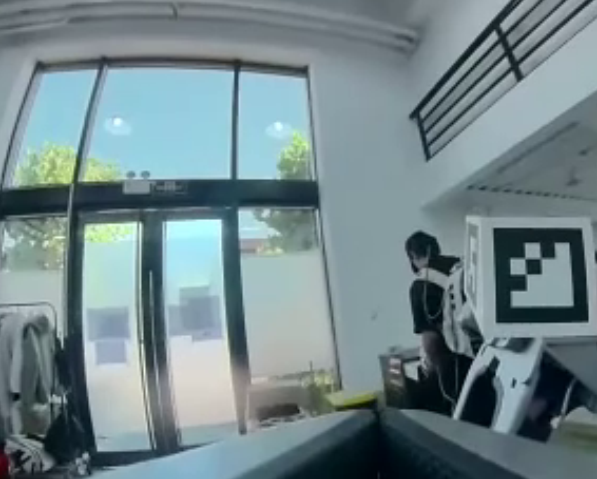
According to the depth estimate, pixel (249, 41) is 423cm from the camera.
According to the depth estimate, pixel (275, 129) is 440cm from the camera.
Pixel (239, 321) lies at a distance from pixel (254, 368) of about 55cm.
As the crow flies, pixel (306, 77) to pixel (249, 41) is 98cm.
